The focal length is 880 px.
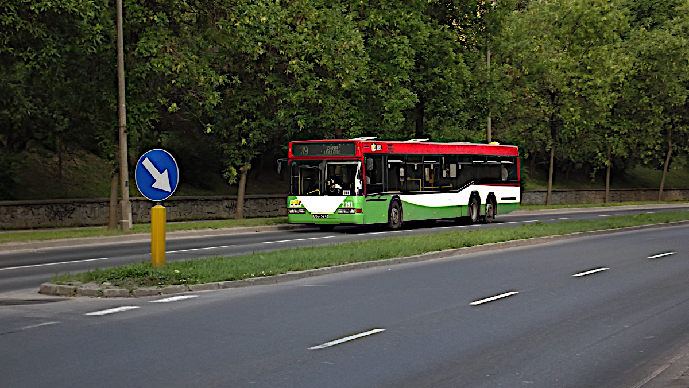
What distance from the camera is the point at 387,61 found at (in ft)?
125

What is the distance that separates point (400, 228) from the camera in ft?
101

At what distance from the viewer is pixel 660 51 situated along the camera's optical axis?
59.8 meters

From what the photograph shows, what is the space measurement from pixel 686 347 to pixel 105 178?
101ft

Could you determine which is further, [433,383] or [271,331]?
[271,331]

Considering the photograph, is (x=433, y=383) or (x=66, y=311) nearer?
(x=433, y=383)

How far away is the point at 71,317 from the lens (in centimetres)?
1076

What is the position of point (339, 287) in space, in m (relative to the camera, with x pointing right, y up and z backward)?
(-0.08, -1.48, -13.87)

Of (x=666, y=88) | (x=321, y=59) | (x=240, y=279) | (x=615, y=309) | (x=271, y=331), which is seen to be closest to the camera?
(x=271, y=331)

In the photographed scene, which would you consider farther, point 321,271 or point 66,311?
point 321,271

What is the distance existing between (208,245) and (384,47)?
1835 cm

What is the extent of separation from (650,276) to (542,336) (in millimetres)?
6870

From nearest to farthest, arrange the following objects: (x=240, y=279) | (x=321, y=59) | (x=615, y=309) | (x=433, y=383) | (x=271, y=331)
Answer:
(x=433, y=383)
(x=271, y=331)
(x=615, y=309)
(x=240, y=279)
(x=321, y=59)

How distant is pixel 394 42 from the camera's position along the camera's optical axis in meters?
37.4

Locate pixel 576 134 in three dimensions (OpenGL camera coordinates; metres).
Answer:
(13.92, 3.56, -52.44)

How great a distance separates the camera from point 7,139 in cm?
3281

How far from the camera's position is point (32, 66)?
25188 mm

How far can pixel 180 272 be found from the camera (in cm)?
1402

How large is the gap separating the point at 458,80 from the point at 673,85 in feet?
82.3

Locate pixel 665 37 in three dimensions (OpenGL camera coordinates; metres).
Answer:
(21.76, 10.60, -59.28)

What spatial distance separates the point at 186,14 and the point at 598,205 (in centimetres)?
3117

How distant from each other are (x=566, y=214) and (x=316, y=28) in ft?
56.0

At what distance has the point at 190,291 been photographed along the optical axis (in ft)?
43.2
